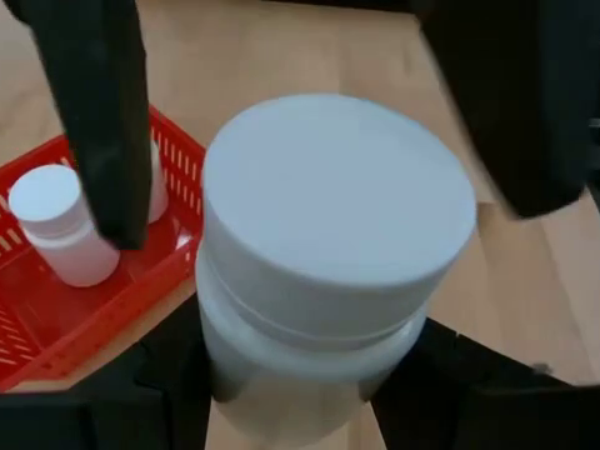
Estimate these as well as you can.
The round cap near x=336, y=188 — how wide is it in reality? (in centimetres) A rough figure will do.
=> 3
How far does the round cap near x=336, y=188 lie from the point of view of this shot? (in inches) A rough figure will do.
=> 2
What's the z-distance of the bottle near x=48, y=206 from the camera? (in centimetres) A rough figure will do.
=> 19
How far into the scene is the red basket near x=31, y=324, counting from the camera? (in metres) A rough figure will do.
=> 0.23
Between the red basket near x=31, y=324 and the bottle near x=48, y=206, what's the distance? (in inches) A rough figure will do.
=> 3
